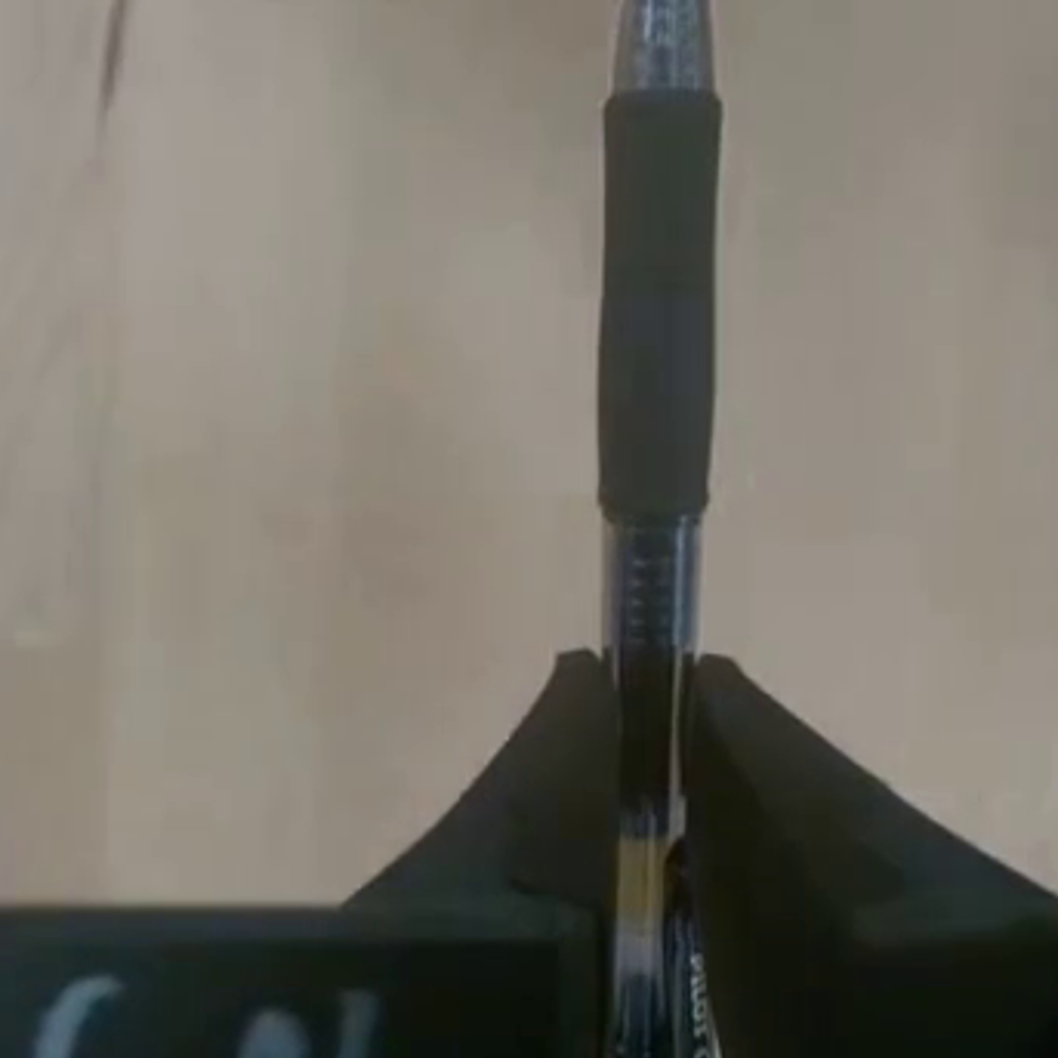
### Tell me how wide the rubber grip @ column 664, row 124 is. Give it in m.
0.010

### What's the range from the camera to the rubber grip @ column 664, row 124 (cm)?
8.8

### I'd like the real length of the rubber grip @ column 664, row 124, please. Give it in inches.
1.5

